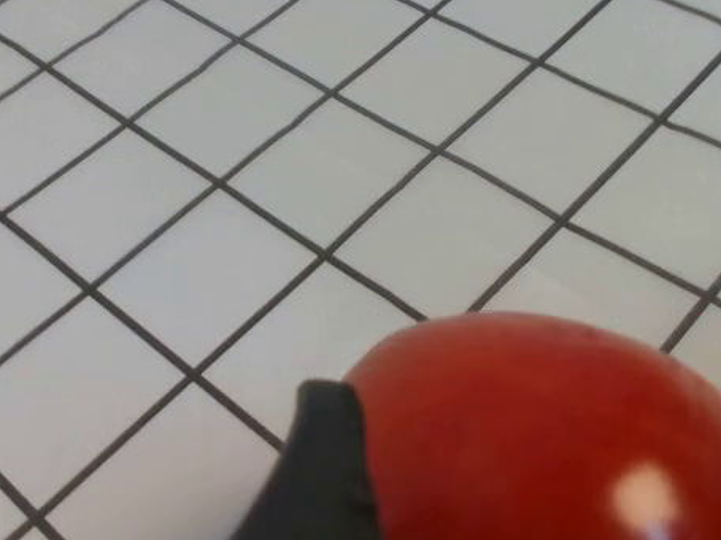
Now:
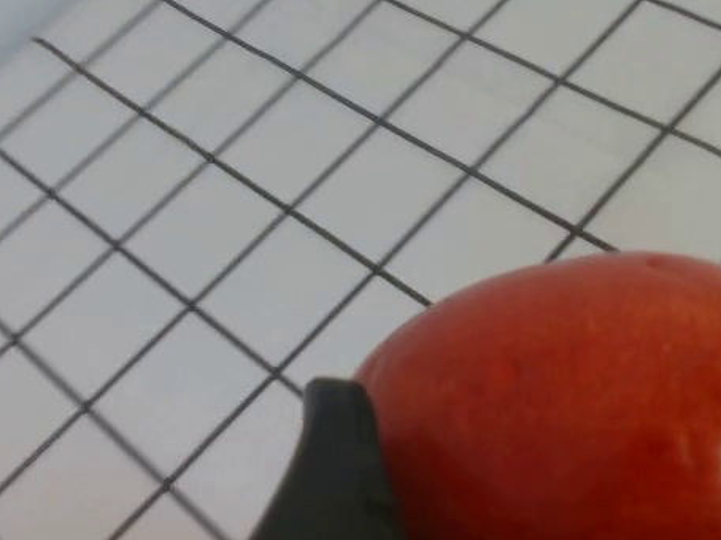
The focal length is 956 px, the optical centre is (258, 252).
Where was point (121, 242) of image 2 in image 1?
out of view
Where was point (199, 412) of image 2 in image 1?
out of view
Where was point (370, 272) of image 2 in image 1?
[78, 291]
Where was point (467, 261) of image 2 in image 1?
[192, 283]
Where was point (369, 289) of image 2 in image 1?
[72, 312]
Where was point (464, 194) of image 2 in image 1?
[200, 207]
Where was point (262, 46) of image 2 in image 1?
out of view
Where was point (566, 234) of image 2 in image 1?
[307, 258]
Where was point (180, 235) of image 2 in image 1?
out of view
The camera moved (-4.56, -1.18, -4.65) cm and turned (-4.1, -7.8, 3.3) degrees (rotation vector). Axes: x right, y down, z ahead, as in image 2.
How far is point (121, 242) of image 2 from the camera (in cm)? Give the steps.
In image 1: out of view, so can't triangulate
Estimated depth ≈ 31.5 cm
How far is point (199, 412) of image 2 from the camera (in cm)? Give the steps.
In image 1: out of view, so can't triangulate
Estimated depth ≈ 27.6 cm
